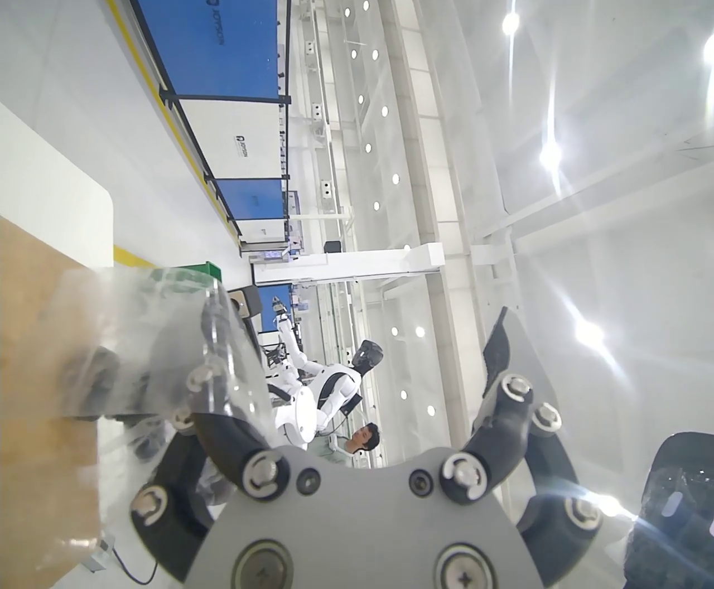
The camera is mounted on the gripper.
(1) How far does the camera sit from the point at (250, 168)?
Solution: 341 centimetres
(2) The point at (218, 62) is less than 400 centimetres from camera, true? Return a boolean.
Solution: true
(3) Looking at this photo, would you say the point at (464, 333) is nearer to the camera than the point at (650, 300)? Return a boolean.
Solution: false
(4) Out of the point at (131, 148) and the point at (463, 201), which one is the farther away?
Solution: the point at (463, 201)
(5) What's the depth to the point at (652, 290)?
Solution: 317 centimetres
(6) Tell me the distance between the point at (218, 62) and the point at (652, 290).
Solution: 538 centimetres
